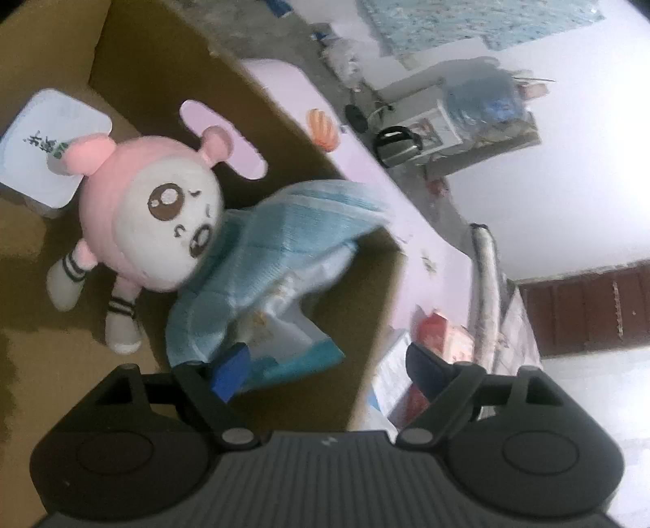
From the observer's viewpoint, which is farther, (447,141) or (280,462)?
(447,141)

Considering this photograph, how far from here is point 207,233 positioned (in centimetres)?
15.0

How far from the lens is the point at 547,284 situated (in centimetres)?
237.9

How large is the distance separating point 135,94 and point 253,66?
0.579ft

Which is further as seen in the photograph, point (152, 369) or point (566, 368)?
point (566, 368)

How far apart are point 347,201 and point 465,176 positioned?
1.913 m

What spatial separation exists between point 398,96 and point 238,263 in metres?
1.686

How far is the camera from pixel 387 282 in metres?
0.201

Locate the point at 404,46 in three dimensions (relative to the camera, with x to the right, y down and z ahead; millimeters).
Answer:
(380, -1167, 1150)

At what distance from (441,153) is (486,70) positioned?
56.5cm

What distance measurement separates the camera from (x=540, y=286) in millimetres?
2437

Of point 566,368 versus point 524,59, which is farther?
point 566,368

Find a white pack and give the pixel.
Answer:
(48, 159)

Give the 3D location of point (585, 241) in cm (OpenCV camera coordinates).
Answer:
(211.9, -32.7, 183.0)

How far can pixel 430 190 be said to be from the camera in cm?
175.7

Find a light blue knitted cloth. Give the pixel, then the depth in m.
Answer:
[280, 240], 0.152 m

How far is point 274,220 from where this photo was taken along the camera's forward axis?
15.3 centimetres

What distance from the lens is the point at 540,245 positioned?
2.055 meters

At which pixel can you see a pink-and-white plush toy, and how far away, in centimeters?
(162, 219), 12.5 centimeters

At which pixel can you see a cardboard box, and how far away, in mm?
(170, 89), 149 mm

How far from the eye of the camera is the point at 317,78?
43.49 inches

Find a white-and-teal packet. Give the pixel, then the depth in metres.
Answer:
[293,345], 0.170 metres
